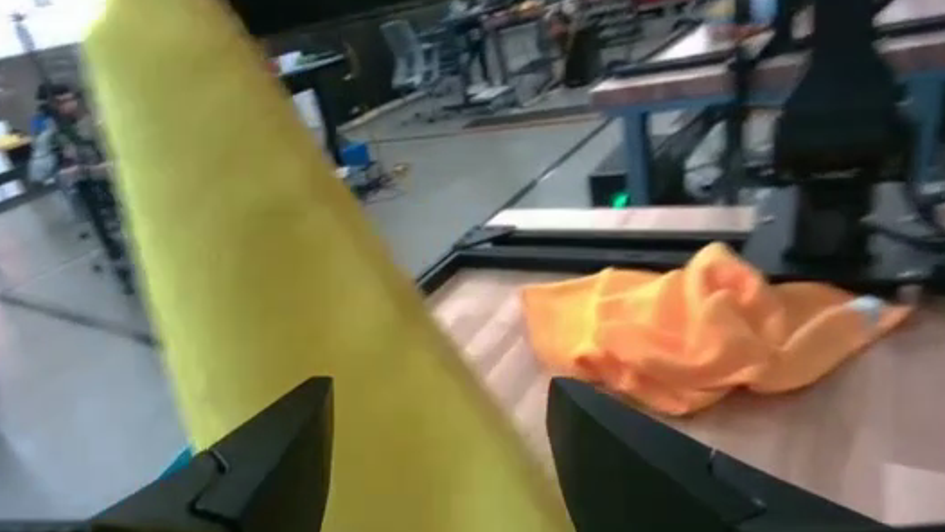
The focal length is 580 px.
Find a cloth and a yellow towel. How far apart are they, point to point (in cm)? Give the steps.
Cloth: at (683, 335), depth ≈ 43.7 cm
Yellow towel: at (211, 141), depth ≈ 13.8 cm
Difference in the image plane ≈ 26.7 cm
Depth difference = 43.7 - 13.8 = 29.9 cm
Total distance = √(difference in the image plane² + depth difference²) = √(26.7² + 29.9²) = 40.1 cm
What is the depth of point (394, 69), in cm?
497.1
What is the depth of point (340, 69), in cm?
439.7
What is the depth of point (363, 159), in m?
4.351
